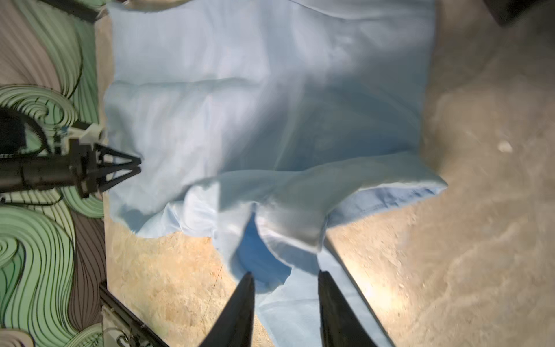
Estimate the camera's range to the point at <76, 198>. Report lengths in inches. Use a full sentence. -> Measured from the camera, the point at <76, 198> is 21.8 in away.
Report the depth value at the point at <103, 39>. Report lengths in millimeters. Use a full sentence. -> Along the camera's viewing axis, the point at <103, 39> is 502 mm out.
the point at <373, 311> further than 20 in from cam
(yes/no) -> No
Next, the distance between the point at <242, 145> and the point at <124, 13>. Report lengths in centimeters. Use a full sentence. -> The actual distance between the point at <242, 145> and the point at <124, 13> is close to 44.7 cm.
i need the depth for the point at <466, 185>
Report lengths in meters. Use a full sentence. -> From the lens, the point at <466, 185> is about 0.176 m away.
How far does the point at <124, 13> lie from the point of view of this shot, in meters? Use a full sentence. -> The z-distance from the camera to the point at <124, 13> is 0.443 m.
